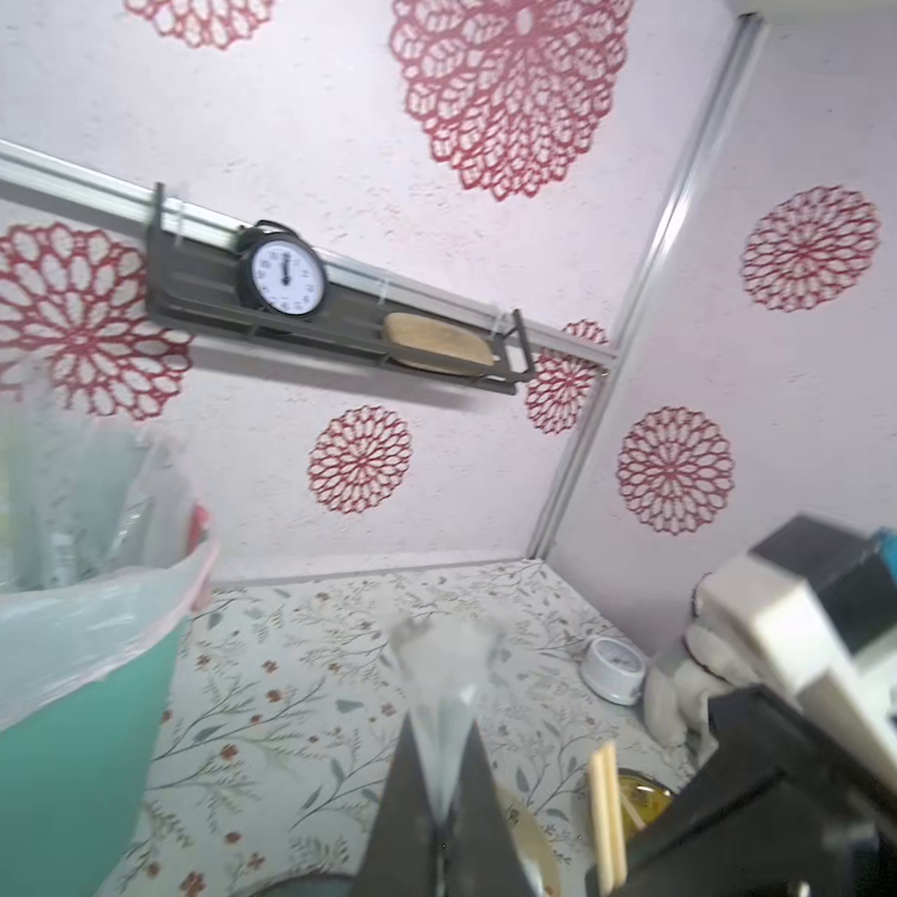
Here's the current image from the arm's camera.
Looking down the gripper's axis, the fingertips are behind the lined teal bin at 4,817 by 9 cm.
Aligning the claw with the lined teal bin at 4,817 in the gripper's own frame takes 24 cm left and 20 cm down.
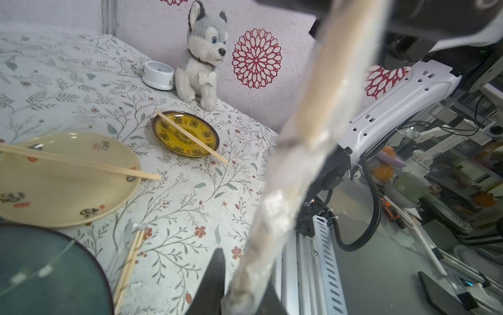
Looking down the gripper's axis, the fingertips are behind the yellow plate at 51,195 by 11 cm.
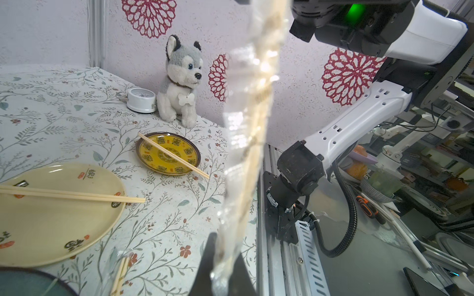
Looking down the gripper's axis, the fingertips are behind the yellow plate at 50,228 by 8 cm.
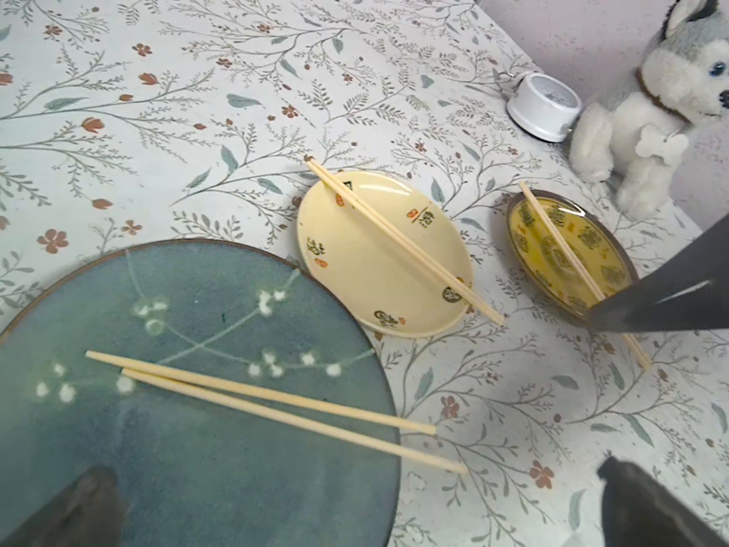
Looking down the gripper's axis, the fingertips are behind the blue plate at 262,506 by 10 cm.
